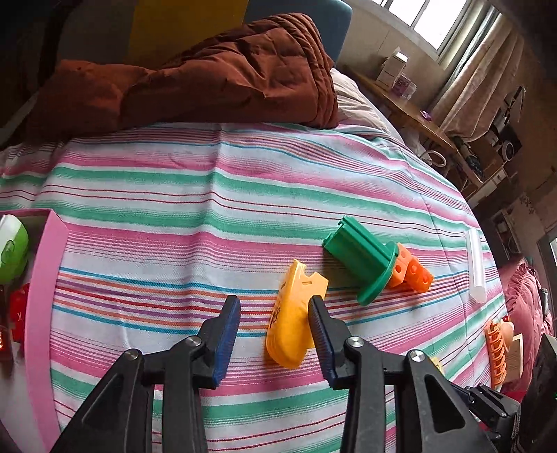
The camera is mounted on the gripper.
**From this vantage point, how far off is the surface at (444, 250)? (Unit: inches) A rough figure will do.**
roughly 10 in

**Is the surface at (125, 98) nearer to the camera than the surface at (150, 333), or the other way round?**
the surface at (150, 333)

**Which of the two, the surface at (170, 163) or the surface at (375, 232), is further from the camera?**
the surface at (375, 232)

